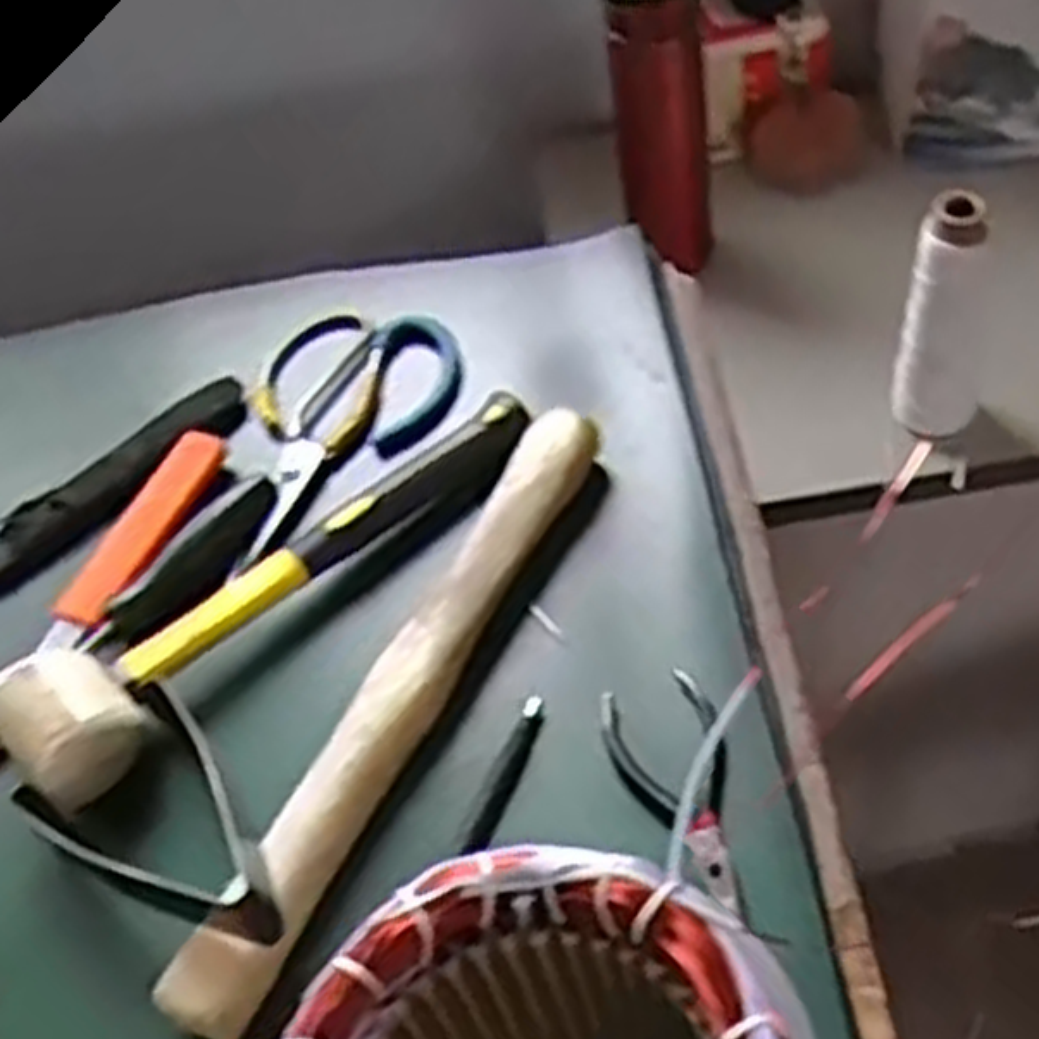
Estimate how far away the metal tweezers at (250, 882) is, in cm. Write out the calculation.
Edge pixels: (14, 790), (281, 935)
Real size across the view ~ 12.5 cm
Size in pixels = sqrt((281 - 14)**2 + (935 - 790)**2) = 304 px
Focal length ~ 1380 px
Distance = focal length * real size / size in pixels = 1380 * 12.5 / 304 = 56.7 cm
